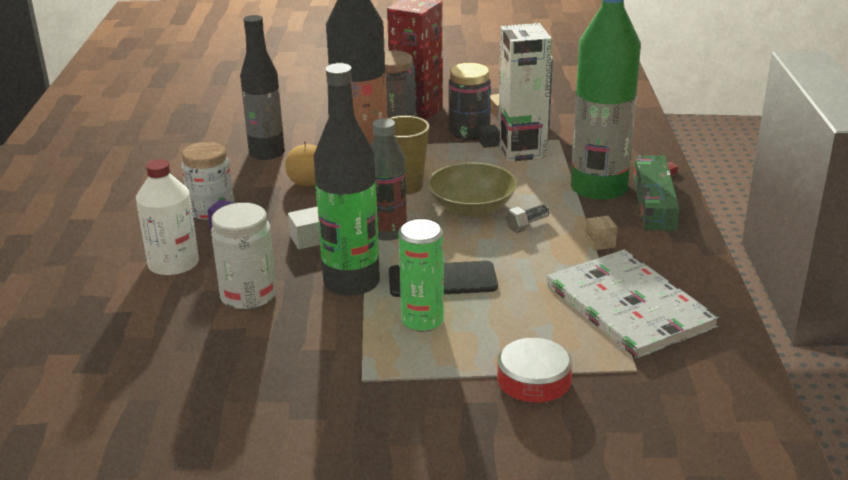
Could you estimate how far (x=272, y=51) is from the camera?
2.167 metres

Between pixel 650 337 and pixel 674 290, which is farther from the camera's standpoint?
pixel 674 290

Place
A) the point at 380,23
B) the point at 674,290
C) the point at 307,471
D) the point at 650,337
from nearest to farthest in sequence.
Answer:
the point at 307,471 → the point at 650,337 → the point at 674,290 → the point at 380,23

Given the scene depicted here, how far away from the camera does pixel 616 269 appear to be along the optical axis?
139.8cm

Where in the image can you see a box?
[655,193]

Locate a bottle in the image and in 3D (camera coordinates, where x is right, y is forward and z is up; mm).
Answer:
[346,194], at (-96, 1306, 56)

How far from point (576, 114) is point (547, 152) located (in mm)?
180

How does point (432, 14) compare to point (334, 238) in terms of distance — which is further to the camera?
point (432, 14)

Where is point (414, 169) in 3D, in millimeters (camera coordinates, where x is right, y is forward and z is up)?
(-14, 1596, 106)

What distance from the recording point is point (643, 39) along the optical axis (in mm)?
3823

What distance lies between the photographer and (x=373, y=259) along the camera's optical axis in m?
1.374

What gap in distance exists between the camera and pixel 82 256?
4.870 feet

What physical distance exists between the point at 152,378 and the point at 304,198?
0.460 meters

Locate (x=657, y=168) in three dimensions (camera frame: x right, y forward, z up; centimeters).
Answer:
(35.4, 160.3, 10.8)

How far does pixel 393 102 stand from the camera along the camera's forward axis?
5.793ft

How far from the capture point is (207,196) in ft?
5.043

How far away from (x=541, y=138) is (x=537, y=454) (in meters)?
0.699

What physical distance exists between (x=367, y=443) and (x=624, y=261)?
0.470 m

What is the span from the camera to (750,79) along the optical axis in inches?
152.01
